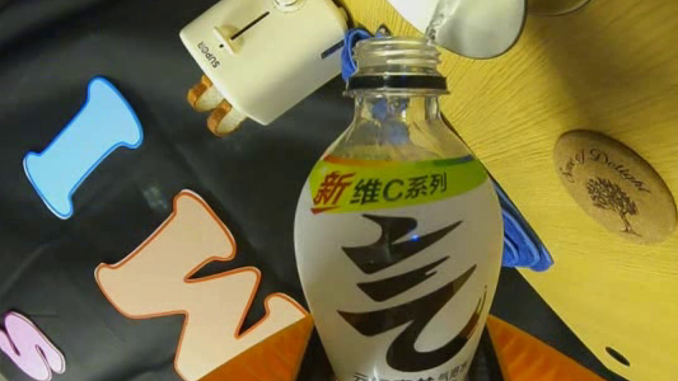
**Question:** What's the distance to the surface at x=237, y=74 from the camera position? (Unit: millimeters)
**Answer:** I'd say 378 mm.

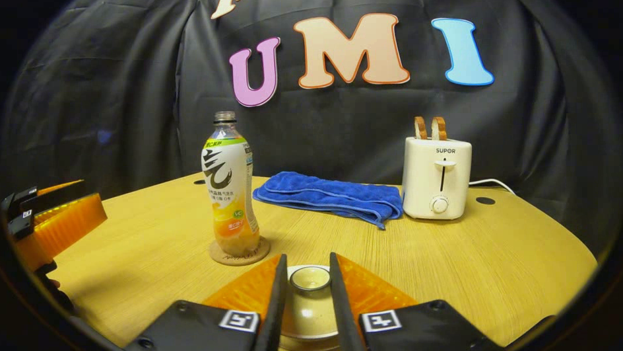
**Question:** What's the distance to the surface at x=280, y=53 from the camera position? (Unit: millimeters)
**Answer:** I'd say 693 mm.

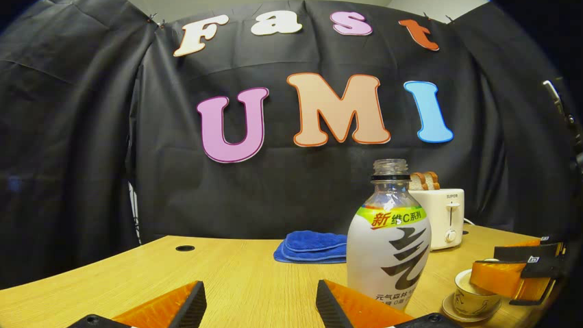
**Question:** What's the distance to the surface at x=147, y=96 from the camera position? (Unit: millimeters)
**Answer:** I'd say 703 mm.

